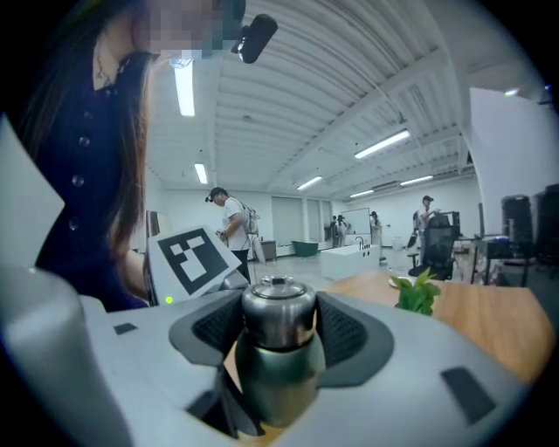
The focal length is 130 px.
Q: Give me the direct distance from the surface at (295, 211) to the surface at (280, 229). A rough figure will do.
A: 0.9 metres
Q: From the camera's viewpoint, is the surface at (347, 259) closer in than the surface at (295, 211)? Answer yes or no.
A: yes
Q: What distance separates the surface at (385, 208) from the camera? A rough figure will do.
A: 4.4 metres
Q: I'm wondering how far the surface at (271, 217) is from the surface at (372, 188). A rough figure will do.
A: 4.1 metres
Q: I'd like to know which is nearer the camera: the surface at (345, 205) or the surface at (372, 188).
A: the surface at (372, 188)
Q: What distance is the surface at (280, 229) from the camera at? A rough figure will do.
A: 4.9 metres
